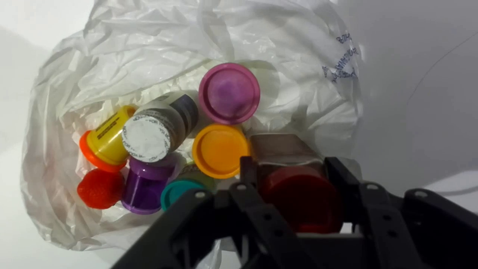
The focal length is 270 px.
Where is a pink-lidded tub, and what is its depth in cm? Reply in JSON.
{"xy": [229, 93], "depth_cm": 22.6}
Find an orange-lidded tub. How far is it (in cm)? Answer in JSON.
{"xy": [221, 151], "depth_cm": 24.3}
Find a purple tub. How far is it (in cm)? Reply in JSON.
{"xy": [143, 192], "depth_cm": 28.2}
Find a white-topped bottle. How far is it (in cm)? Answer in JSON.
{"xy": [161, 126], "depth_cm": 20.5}
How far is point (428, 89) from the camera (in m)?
0.259
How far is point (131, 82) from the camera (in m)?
0.260
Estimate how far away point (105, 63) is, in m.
0.254
